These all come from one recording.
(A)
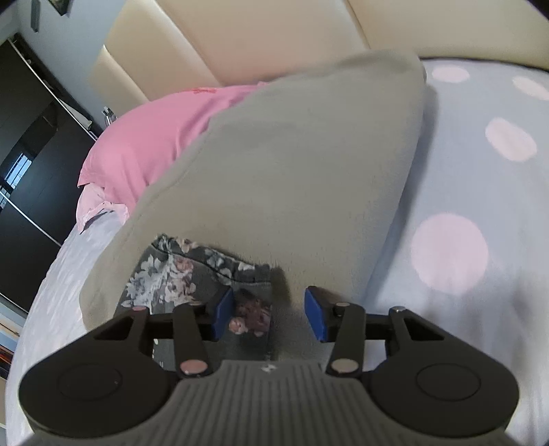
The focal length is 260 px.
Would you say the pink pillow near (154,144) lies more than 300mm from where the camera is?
yes
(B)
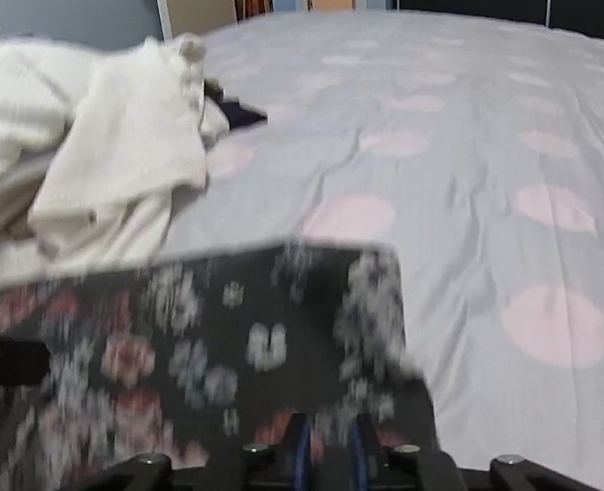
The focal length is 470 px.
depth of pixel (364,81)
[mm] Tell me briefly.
Somewhere near 644mm.
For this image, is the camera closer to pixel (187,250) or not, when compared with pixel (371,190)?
yes
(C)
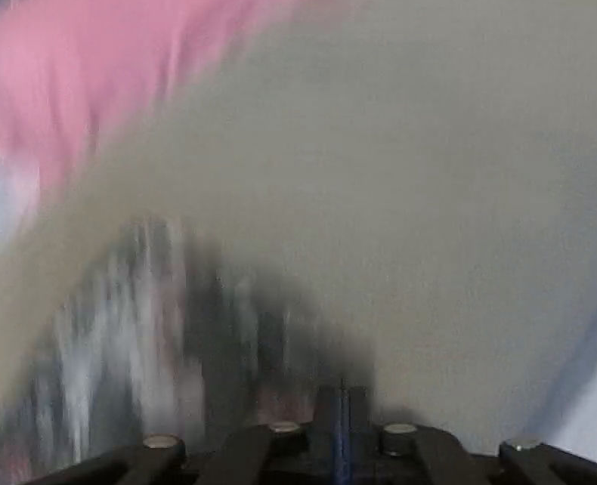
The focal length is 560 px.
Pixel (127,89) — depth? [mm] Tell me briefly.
Roughly 479mm from the viewpoint.
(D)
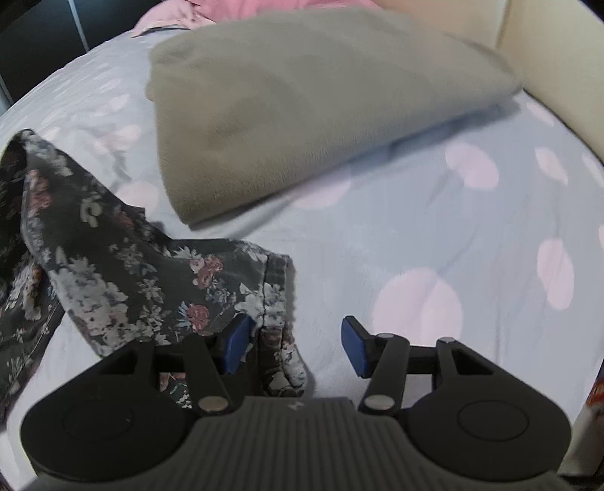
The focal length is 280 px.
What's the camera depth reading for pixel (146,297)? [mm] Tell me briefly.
161mm.
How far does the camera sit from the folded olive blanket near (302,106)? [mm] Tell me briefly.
The camera is 199mm from the folded olive blanket near (302,106).
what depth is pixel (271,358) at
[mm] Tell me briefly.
Its depth is about 156mm.
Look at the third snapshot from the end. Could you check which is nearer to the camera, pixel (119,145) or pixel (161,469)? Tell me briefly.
Closer: pixel (161,469)
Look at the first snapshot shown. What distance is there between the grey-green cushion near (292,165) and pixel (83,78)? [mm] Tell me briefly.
roughly 1834mm
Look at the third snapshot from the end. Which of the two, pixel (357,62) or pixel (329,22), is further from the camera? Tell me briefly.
Looks like pixel (329,22).
